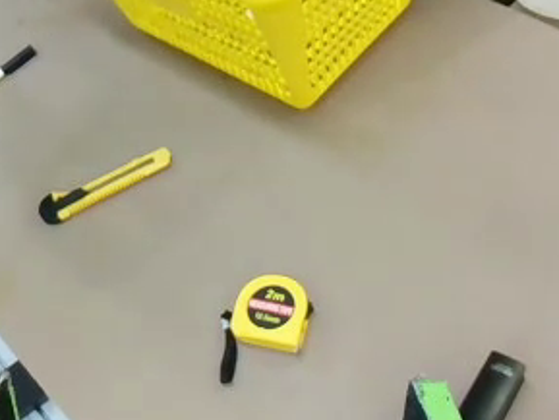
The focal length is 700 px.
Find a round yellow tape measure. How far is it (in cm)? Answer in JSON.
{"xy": [269, 316], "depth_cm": 54.5}
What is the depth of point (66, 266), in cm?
65.8
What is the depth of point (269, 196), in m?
0.638
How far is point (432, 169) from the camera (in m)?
0.602
